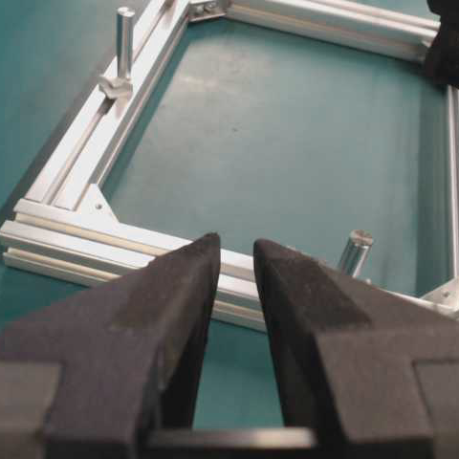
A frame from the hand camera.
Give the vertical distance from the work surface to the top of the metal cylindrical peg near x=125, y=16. 8.4 centimeters
